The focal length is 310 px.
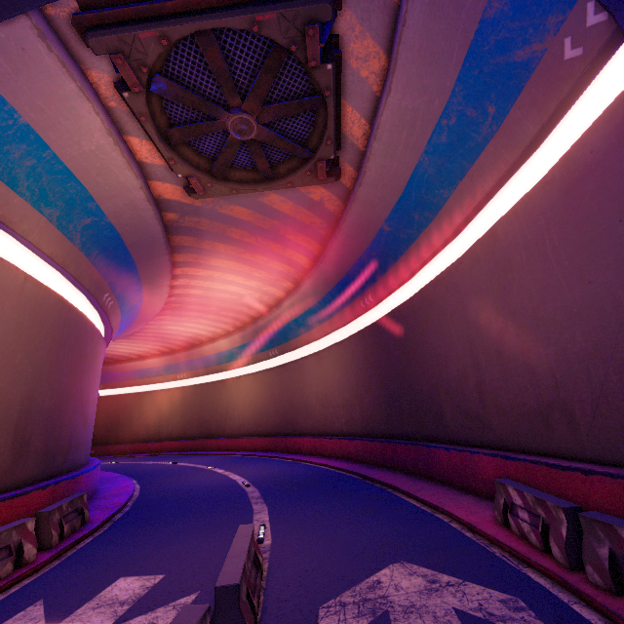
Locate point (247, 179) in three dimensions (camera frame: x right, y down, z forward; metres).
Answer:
(-2.42, -4.93, 11.64)

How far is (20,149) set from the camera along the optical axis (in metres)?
8.28

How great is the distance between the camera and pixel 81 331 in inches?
523

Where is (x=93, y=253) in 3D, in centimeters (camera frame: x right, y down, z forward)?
(-868, -230, 1237)

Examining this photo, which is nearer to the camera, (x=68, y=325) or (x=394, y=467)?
(x=68, y=325)

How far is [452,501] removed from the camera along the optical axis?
912cm

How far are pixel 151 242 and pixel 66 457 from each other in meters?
9.41

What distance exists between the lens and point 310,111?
31.2 feet

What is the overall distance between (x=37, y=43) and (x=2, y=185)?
369 cm

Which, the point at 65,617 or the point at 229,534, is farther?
the point at 229,534

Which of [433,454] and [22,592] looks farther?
[433,454]

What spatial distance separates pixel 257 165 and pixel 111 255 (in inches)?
302

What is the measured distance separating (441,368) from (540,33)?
990 centimetres

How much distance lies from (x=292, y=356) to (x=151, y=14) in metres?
24.4

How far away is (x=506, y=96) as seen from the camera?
7.30m

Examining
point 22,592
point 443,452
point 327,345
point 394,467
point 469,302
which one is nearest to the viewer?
point 22,592

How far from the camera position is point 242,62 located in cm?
804

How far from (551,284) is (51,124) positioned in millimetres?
13261

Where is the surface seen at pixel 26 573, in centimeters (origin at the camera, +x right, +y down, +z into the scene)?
(-607, 557, 664)

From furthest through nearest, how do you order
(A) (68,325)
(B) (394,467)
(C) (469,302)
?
(B) (394,467) → (A) (68,325) → (C) (469,302)

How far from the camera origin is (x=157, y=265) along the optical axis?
16125mm

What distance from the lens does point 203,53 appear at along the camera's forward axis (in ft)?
24.7

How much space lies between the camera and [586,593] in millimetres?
4395
